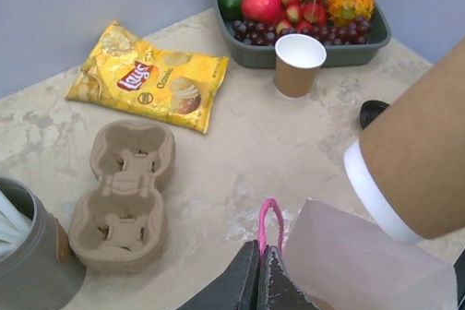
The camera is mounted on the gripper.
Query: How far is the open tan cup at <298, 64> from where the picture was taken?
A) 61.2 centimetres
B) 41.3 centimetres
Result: A) 61.2 centimetres
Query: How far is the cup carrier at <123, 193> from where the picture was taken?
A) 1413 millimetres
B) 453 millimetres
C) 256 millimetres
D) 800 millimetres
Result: B) 453 millimetres
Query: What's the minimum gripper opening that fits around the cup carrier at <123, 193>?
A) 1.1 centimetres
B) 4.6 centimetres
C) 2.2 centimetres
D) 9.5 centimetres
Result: D) 9.5 centimetres
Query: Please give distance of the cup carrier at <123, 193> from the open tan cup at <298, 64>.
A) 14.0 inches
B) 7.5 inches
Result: A) 14.0 inches
